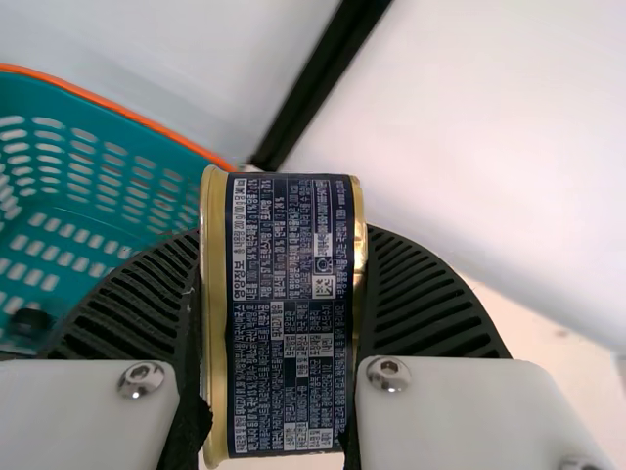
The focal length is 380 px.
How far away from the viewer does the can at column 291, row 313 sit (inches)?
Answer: 4.3 inches
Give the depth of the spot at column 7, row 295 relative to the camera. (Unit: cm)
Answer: 43.0 centimeters
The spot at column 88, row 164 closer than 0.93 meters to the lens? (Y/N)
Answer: Y
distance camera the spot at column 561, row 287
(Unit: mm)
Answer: 640 millimeters
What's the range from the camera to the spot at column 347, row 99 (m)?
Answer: 0.451 meters
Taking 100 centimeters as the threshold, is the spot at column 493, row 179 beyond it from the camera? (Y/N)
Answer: N
